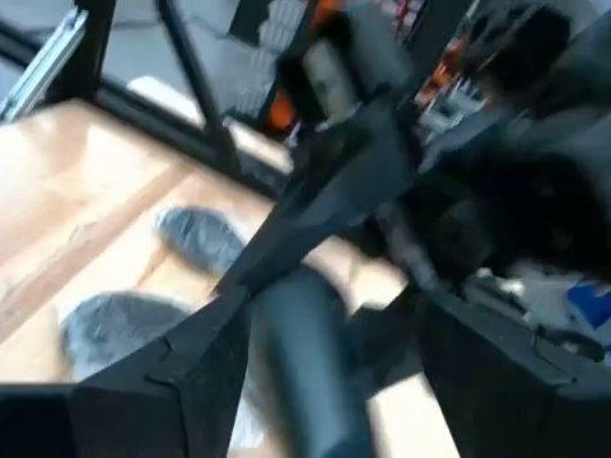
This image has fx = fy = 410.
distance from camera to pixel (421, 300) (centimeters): 10.0
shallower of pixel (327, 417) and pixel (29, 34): pixel (327, 417)
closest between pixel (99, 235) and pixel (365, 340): pixel (365, 340)
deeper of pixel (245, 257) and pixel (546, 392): pixel (245, 257)
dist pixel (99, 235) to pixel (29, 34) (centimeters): 38.9
